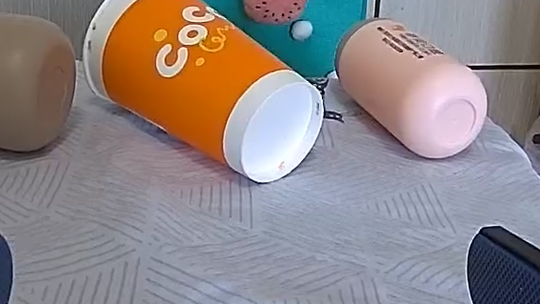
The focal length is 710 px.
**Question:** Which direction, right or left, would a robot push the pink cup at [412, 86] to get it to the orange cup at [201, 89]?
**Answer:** left

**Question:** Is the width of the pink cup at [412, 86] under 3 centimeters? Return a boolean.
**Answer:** false

